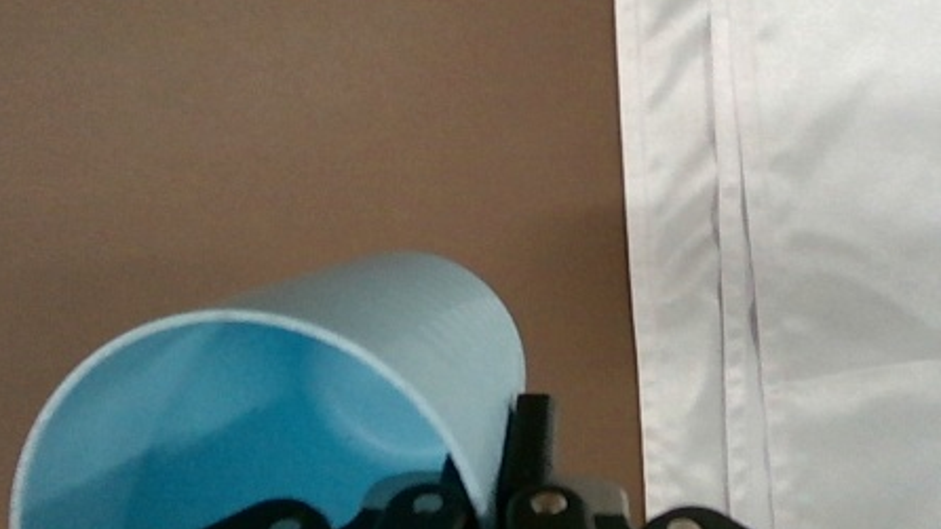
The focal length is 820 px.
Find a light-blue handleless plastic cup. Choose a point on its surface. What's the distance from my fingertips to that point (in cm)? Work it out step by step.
Where the fingertips would meet: pixel (508, 463), depth ≈ 16.4 cm
Light-blue handleless plastic cup: pixel (321, 386), depth ≈ 19.2 cm
Forward = object depth - fingertip depth = 19.2 - 16.4 = 2.8 cm
Right of the fingertips ≈ -4.6 cm
Down from the fingertips ≈ -0.8 cm
Straight-line distance = sqrt(forward^2 + right^2 + down^2) = sqrt(2.8^2 + (-4.6)^2 + (-0.8)^2) = 5.4 cm
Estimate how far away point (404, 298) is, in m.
0.156
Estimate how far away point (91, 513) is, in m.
0.136
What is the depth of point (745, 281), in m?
0.394
